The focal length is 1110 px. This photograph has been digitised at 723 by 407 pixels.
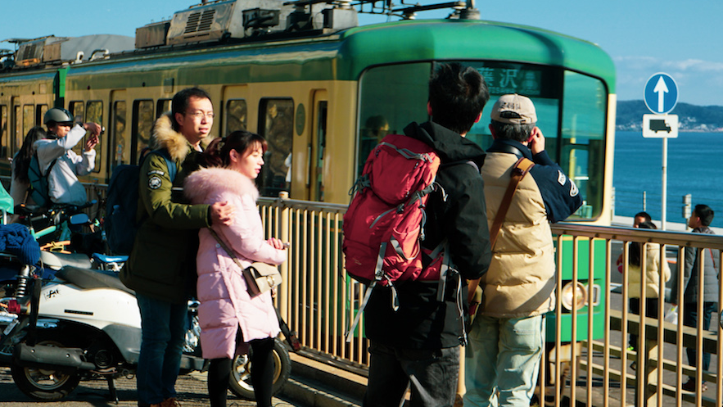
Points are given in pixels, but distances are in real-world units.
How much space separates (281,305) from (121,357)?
1.49 m

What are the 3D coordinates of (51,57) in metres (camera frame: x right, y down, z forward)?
(-4.94, -2.33, 17.45)

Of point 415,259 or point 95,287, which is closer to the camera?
point 415,259

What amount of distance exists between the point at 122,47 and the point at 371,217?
1389 centimetres

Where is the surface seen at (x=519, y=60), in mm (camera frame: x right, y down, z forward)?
(1346, -1223, 9456)

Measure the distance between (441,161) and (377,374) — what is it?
2.76ft

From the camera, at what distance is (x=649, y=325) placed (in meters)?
6.59

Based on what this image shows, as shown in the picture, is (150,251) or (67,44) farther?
(67,44)

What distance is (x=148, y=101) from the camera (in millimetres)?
13156

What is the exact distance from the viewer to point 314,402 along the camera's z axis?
22.4 ft

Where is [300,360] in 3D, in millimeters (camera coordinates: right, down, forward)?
(-418, 1067, 7527)

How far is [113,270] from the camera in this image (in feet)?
23.2

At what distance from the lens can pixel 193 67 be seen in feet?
39.4

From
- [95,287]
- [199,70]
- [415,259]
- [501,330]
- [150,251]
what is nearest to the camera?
[415,259]

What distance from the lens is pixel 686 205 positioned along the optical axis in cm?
2625

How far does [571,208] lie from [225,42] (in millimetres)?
7774

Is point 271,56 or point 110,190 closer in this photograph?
point 110,190

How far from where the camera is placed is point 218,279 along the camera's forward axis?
220 inches

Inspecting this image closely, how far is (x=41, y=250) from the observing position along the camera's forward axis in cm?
765

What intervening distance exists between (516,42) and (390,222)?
19.0ft

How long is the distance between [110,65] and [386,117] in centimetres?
636

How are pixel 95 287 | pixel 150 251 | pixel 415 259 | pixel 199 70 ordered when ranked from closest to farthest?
pixel 415 259 < pixel 150 251 < pixel 95 287 < pixel 199 70

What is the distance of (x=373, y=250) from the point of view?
404 cm
